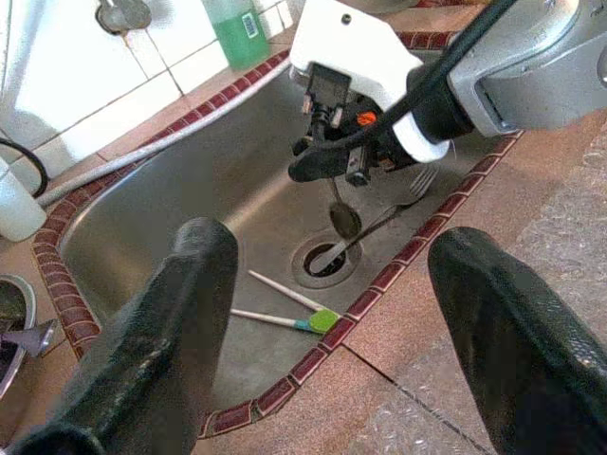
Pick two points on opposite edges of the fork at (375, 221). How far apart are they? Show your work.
Physical size ≈ 19.9 cm
Edge pixels: (314, 273), (437, 170)
Apparent size = sqrt((437 - 314)^2 + (273 - 170)^2) = 160 px
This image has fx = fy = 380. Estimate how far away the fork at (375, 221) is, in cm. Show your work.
Depth = focal length * physical size / apparent size = 380 * 19.9 / 160 = 47.3 cm
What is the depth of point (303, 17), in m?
0.197
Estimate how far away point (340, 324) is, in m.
0.186
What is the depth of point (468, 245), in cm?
9.1
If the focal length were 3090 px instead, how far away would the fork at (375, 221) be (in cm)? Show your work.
Depth = focal length * physical size / apparent size = 3090 * 19.9 / 160 = 384.3 cm
